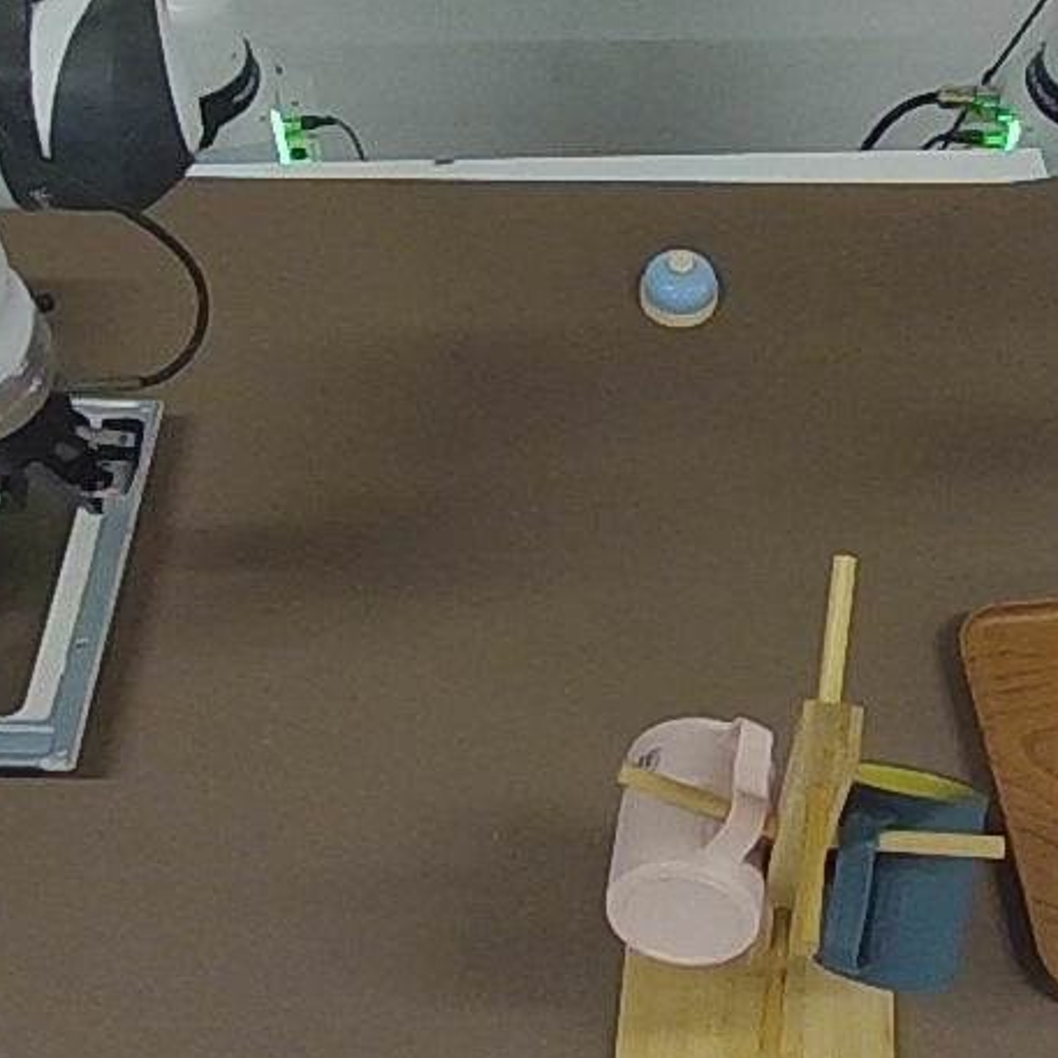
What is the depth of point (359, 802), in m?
0.91
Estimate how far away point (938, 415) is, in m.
1.10
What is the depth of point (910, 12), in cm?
186.9
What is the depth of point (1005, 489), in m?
1.06
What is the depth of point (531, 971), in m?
0.85
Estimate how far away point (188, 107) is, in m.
0.66
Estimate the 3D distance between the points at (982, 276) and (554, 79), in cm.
92.5
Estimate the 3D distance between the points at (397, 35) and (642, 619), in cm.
114.2
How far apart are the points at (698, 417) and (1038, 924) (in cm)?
43.9
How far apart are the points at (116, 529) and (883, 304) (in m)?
0.62
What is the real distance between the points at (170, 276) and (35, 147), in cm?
55.1
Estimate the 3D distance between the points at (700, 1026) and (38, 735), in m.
0.45
